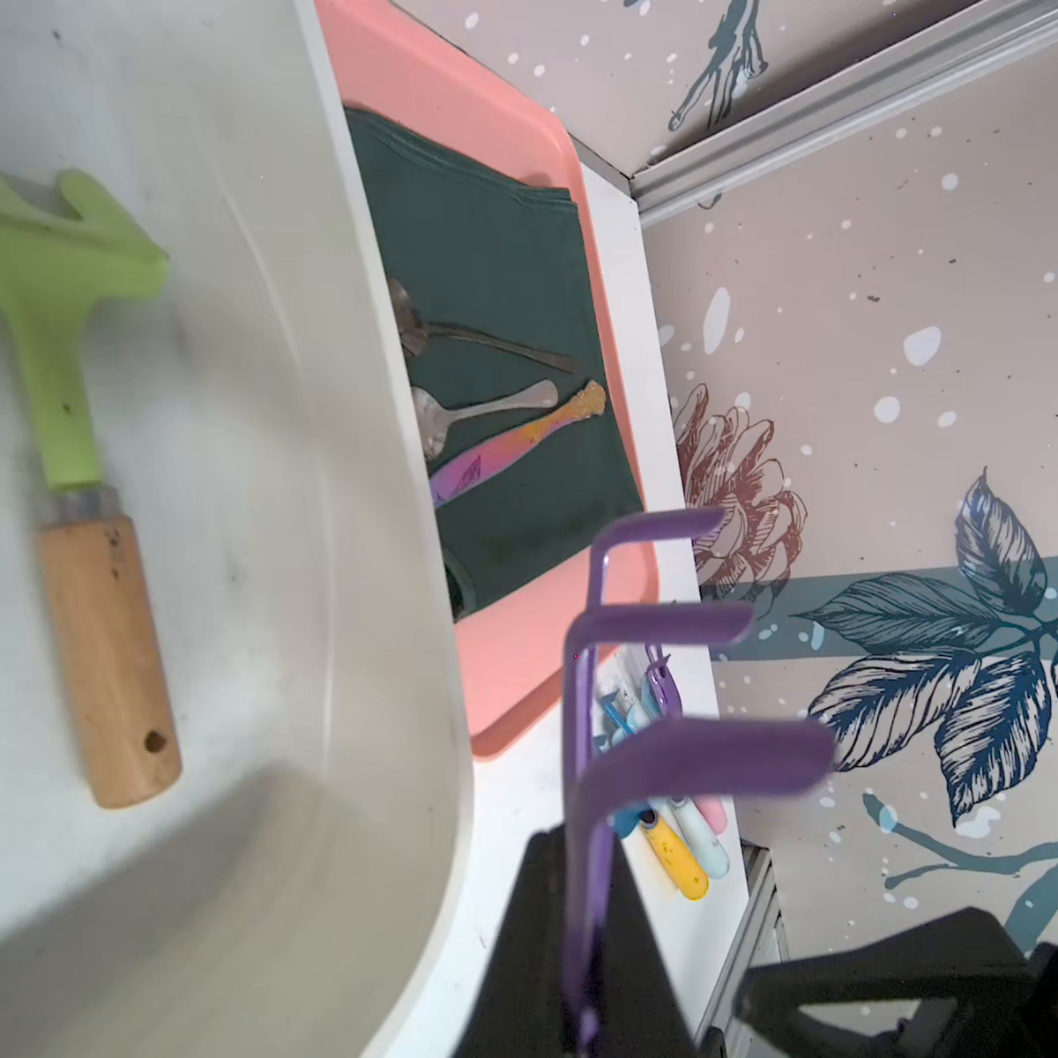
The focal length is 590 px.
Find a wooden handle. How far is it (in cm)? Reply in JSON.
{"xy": [88, 553], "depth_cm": 16.7}
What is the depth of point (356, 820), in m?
0.217
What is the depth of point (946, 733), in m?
0.601
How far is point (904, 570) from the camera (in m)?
0.601
